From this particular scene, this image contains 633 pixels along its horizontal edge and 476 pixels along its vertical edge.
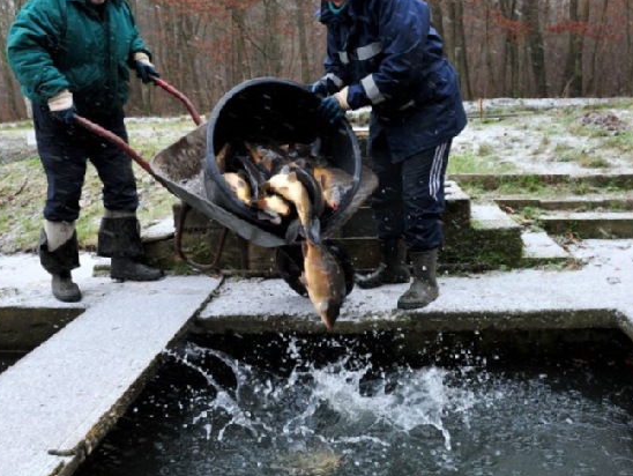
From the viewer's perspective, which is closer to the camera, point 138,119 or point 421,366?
point 421,366

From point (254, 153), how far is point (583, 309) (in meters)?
1.77

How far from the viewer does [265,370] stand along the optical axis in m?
3.48

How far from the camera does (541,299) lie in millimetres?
3412

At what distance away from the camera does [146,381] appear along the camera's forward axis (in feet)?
9.22

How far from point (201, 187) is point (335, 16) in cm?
109

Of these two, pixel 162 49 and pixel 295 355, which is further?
pixel 162 49

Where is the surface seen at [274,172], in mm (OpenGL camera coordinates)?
(-195, 302, -3058)

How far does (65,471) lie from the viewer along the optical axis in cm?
212

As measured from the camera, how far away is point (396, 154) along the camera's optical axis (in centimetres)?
342

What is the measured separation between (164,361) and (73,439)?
2.83 ft

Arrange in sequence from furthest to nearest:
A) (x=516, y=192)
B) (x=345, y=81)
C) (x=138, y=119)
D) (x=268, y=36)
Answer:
(x=268, y=36), (x=138, y=119), (x=516, y=192), (x=345, y=81)

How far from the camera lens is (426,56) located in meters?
3.25

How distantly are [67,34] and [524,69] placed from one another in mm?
17771

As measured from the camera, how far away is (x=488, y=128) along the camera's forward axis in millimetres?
8295

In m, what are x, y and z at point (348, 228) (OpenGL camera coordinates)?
(0.19, 0.06, -4.08)

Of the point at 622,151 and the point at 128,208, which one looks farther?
the point at 622,151

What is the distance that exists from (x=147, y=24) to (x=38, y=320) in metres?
19.6

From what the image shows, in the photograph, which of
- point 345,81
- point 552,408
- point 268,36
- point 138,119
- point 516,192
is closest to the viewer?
point 552,408

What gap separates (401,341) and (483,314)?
0.44 m

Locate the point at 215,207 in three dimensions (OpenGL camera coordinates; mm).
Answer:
(-415, 126, -2711)

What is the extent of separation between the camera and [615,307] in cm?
324

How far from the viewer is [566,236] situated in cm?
479
